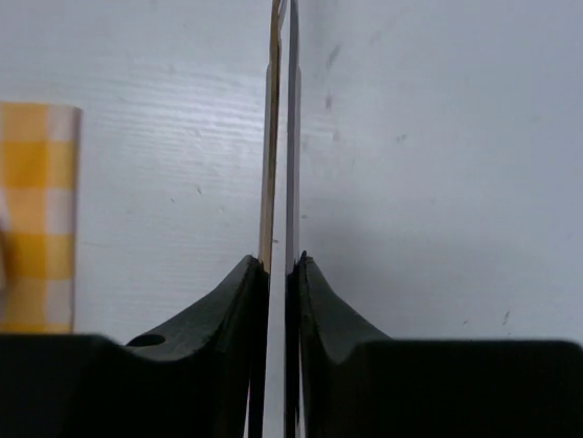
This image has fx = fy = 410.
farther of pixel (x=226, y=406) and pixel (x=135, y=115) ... pixel (x=135, y=115)
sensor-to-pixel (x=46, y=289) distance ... 23.3 centimeters
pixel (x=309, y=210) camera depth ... 23.1 centimeters
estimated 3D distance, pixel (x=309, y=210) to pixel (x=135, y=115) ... 11.1 centimeters
